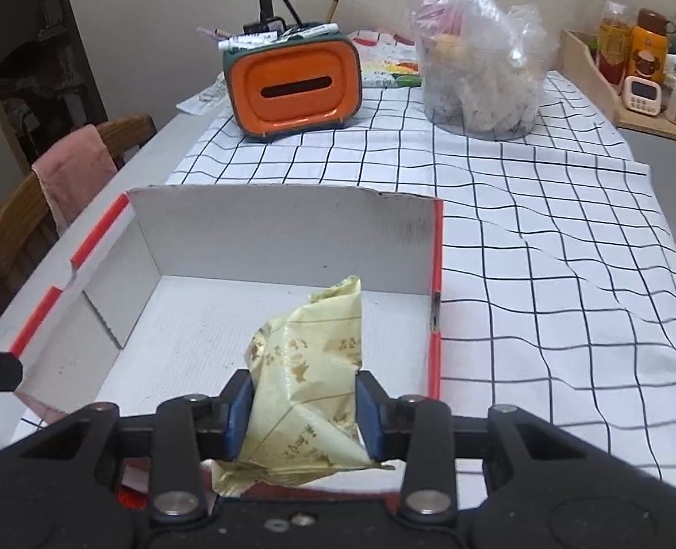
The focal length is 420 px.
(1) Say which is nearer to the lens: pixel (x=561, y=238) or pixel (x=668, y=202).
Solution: Pixel (x=561, y=238) is nearer the lens.
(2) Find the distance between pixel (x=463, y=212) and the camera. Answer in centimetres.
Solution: That's 46.3 cm.
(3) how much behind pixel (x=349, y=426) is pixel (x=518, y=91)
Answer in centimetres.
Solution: Just about 39.9 cm.
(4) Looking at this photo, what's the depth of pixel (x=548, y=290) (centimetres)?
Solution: 37.1 cm.
